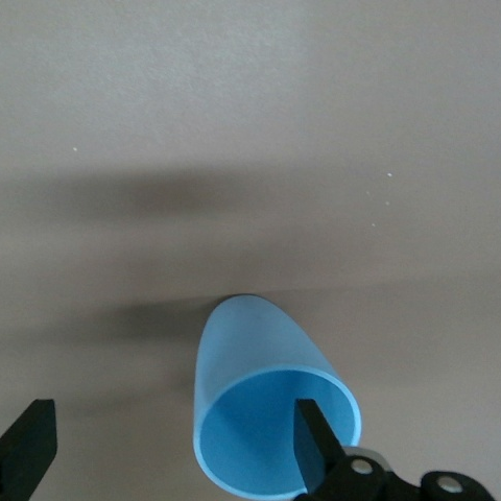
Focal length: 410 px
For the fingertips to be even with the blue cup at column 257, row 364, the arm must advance 23 millimeters.
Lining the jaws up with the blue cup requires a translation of 36 millimeters to the right and 10 millimeters up.
